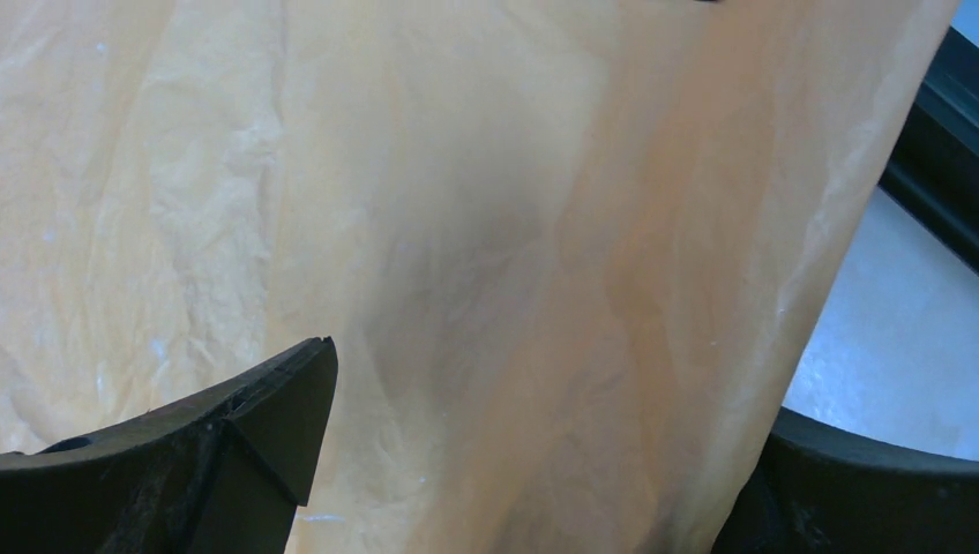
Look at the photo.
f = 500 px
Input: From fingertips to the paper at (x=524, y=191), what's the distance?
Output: Roughly 52 mm.
